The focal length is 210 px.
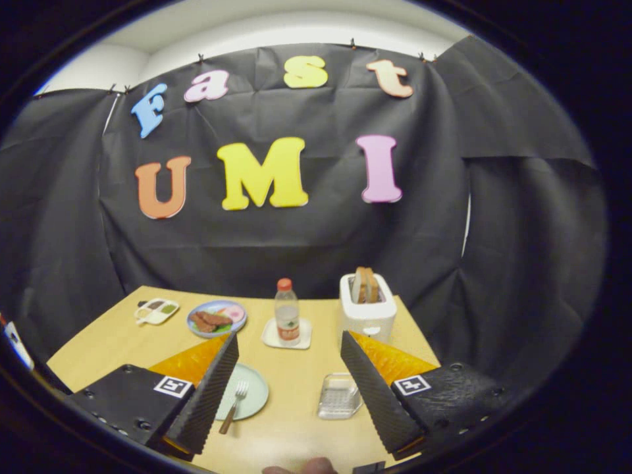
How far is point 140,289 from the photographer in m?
0.72

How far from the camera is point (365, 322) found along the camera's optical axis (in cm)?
39.6

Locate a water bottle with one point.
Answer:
(286, 315)

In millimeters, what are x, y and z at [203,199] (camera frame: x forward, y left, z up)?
(764, 454, 178)

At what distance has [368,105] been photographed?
71.3 cm

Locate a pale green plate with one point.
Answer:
(254,388)

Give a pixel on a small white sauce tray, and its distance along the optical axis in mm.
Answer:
(157,311), 545 mm

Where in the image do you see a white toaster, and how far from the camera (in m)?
[367,309], 0.411 m

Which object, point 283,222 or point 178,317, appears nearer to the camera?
point 178,317

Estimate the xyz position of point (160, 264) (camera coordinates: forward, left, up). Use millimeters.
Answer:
(803, 731, -148)

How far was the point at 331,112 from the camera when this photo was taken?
0.72 metres

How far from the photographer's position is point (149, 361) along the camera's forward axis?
0.32 m

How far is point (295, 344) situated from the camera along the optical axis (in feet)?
1.57

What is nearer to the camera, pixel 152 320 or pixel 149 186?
pixel 152 320

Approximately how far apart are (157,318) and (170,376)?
67.9 cm

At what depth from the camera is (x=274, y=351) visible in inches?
18.23

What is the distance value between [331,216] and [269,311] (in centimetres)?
45.2

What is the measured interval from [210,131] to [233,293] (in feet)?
2.71

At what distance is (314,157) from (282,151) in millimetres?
126

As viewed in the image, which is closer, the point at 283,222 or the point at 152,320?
the point at 152,320

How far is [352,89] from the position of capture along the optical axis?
0.70 meters

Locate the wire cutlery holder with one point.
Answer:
(338, 396)
